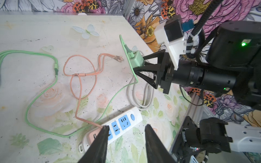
Along the line the hand is pointing, how far ahead of the fingertips does the plug seen at (135, 59) lie? Answer in centimetres.
Answer:
17.2
Which way should the end effector shift to line up with the white power strip seen at (135, 112), left or right?
Answer:
right
Along the direction of approach, how far does the white power strip seen at (135, 112) lie ahead of the tips? Answer in centimetres.
Answer:
17.4
Does pointing the jaws straight at the plug seen at (135, 59) require an upward or a downward shift in the gripper camera image?
Answer:
up
